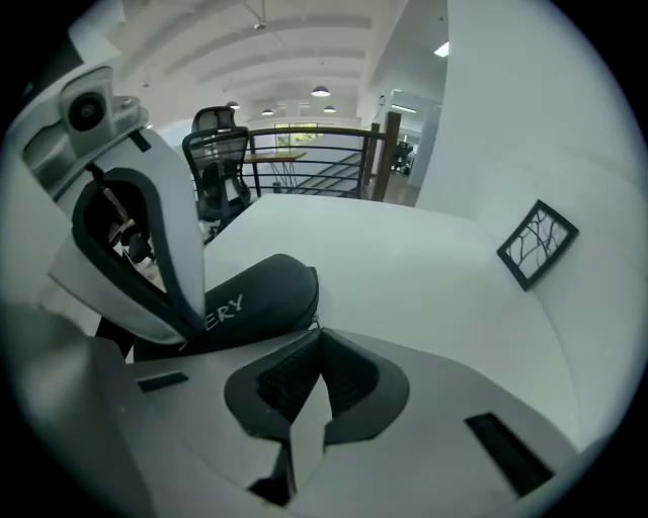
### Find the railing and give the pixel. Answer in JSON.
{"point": [314, 167]}

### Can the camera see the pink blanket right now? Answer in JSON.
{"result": false}

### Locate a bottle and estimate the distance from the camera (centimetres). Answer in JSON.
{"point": null, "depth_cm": null}

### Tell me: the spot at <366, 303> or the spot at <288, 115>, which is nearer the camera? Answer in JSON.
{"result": "spot at <366, 303>"}

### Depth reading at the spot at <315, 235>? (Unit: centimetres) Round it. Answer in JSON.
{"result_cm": 24}

